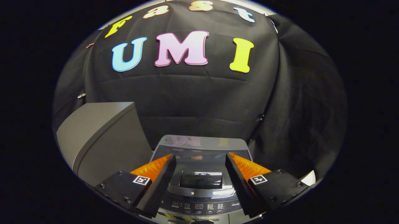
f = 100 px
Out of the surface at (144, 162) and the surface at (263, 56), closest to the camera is the surface at (144, 162).
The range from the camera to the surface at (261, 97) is 76cm.
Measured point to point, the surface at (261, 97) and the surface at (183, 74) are 65cm apart.
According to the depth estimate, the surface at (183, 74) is 61cm from the camera.
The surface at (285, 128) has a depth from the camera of 62cm.
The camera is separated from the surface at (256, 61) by 57cm.
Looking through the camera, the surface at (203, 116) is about 81cm away.
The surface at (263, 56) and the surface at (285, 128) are 68cm apart.
